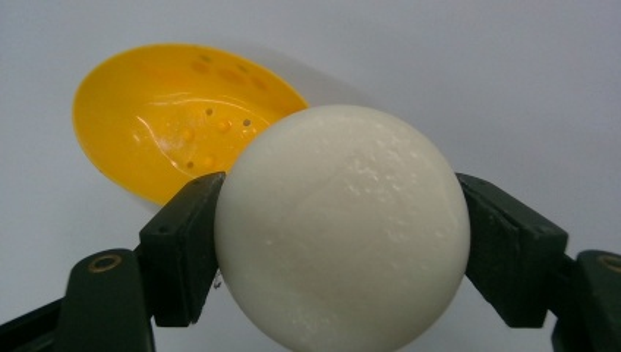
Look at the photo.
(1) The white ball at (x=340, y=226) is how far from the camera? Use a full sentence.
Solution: The camera is separated from the white ball at (x=340, y=226) by 7.6 centimetres.
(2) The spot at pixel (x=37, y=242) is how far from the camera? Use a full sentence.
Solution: The camera is separated from the spot at pixel (x=37, y=242) by 21.0 centimetres.
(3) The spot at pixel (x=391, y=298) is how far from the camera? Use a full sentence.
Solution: The camera is separated from the spot at pixel (x=391, y=298) by 7.5 centimetres.
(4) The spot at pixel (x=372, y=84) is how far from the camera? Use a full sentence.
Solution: The camera is separated from the spot at pixel (x=372, y=84) by 19.3 centimetres.
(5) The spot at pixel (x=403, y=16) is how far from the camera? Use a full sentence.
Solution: The camera is separated from the spot at pixel (x=403, y=16) by 19.9 centimetres.
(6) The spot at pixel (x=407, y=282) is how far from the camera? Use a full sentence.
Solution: The camera is separated from the spot at pixel (x=407, y=282) by 7.5 centimetres.
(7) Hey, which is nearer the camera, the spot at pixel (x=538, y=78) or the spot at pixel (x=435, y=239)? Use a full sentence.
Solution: Weighing the spot at pixel (x=538, y=78) against the spot at pixel (x=435, y=239) for camera distance, the nearer is the spot at pixel (x=435, y=239).
